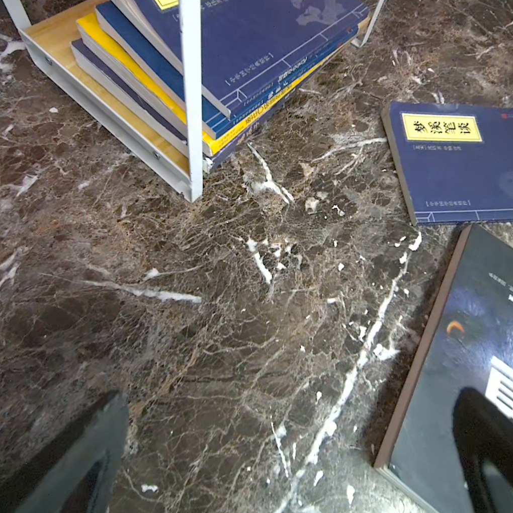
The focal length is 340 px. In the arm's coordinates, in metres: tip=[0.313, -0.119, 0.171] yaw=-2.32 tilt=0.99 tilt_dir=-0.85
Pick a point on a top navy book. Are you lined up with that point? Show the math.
Top navy book: at (275, 8)
Going straight down, the gripper lands at: (249, 416)
Offset right in the image ≈ 0.004 m
Offset up in the image ≈ 0.277 m
Image right, in the arm's axes = (cos(yaw), sin(yaw)) = (cos(-2.32), sin(-2.32)) = (-0.681, -0.732)
Image up, in the arm's axes = (-sin(yaw), cos(yaw)) = (0.732, -0.681)
Move = offset right · image right + offset up · image up = 0.004 · (-0.681, -0.732) + 0.277 · (0.732, -0.681) = (0.200, -0.192) m
Goal = tip + move = (0.313, -0.119) + (0.200, -0.192) = (0.513, -0.311) m
Length of the move = √(0.200² + (-0.192)²) = 0.277 m
Lined up (within 0.02 m)? 0.277 ≥ 0.02, so no
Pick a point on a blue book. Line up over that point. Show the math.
Blue book: at (474, 163)
Going straight down, the gripper lands at: (249, 416)
Offset right in the image ≈ 0.226 m
Offset up in the image ≈ 0.216 m
Image right, in the arm's axes = (cos(yaw), sin(yaw)) = (cos(-2.32), sin(-2.32)) = (-0.681, -0.732)
Image up, in the arm's axes = (-sin(yaw), cos(yaw)) = (0.732, -0.681)
Move = offset right · image right + offset up · image up = 0.226 · (-0.681, -0.732) + 0.216 · (0.732, -0.681) = (0.004, -0.313) m
Goal = tip + move = (0.313, -0.119) + (0.004, -0.313) = (0.317, -0.432) m
Length of the move = √(0.004² + (-0.313)²) = 0.313 m
Lined up to begin with (within 0.02 m)? 0.313 ≥ 0.02, so no
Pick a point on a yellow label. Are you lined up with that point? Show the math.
Yellow label: at (426, 127)
Going straight down, the gripper lands at: (249, 416)
Offset right in the image ≈ 0.177 m
Offset up in the image ≈ 0.251 m
Image right, in the arm's axes = (cos(yaw), sin(yaw)) = (cos(-2.32), sin(-2.32)) = (-0.681, -0.732)
Image up, in the arm's axes = (-sin(yaw), cos(yaw)) = (0.732, -0.681)
Move = offset right · image right + offset up · image up = 0.177 · (-0.681, -0.732) + 0.251 · (0.732, -0.681) = (0.063, -0.300) m
Goal = tip + move = (0.313, -0.119) + (0.063, -0.300) = (0.376, -0.419) m
Length of the move = √(0.063² + (-0.300)²) = 0.307 m
Lined up (within 0.02 m)? 0.307 ≥ 0.02, so no
